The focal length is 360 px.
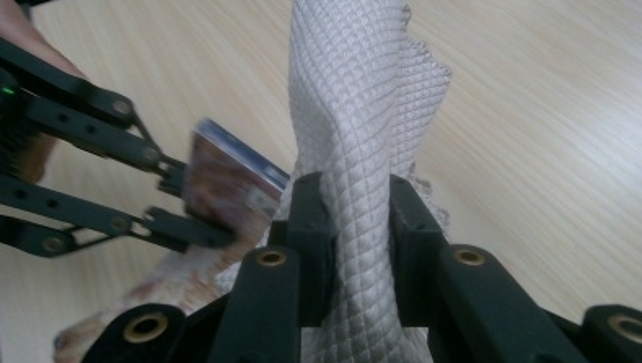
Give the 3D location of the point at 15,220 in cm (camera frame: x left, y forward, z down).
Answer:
(11.1, 12.7, 1.4)

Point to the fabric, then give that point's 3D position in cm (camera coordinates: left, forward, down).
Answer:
(362, 144), at (-1.0, 8.3, -0.9)

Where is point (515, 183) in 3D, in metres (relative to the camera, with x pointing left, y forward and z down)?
(-0.127, 0.232, 0.001)

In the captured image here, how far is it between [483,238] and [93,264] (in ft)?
0.764

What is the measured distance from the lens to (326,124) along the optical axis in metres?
0.087

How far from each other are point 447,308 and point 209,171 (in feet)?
0.298

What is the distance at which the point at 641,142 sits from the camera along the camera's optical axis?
0.247 meters

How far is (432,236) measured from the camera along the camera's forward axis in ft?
0.242

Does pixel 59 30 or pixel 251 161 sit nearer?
pixel 251 161

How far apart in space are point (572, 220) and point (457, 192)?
69 millimetres

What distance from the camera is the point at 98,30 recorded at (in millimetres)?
326

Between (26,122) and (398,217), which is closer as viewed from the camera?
(398,217)

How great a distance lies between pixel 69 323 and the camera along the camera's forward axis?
193mm

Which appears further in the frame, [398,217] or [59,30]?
[59,30]

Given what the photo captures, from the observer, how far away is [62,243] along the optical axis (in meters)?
0.131

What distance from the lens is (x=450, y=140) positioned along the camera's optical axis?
0.251m

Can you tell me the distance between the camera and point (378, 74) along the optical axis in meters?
0.090

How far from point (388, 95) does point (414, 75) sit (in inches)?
1.71
